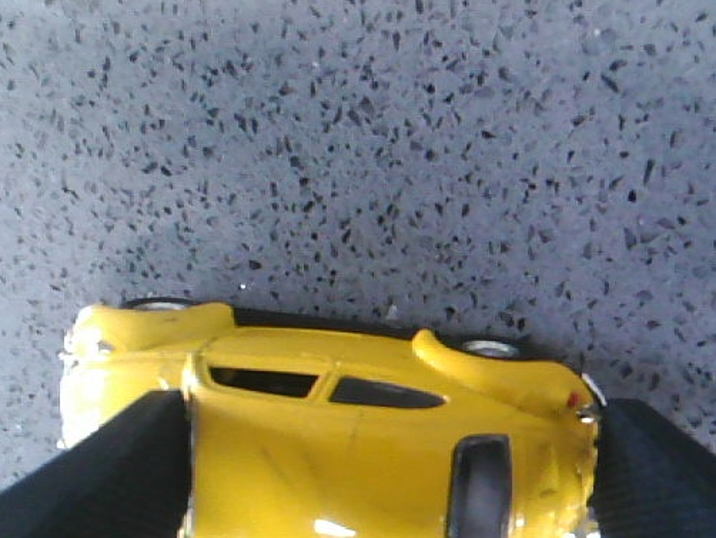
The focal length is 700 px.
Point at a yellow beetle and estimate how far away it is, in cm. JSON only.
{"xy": [390, 467], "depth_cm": 10.6}
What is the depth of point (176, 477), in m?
0.110
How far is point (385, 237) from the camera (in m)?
0.145
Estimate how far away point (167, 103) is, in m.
0.152
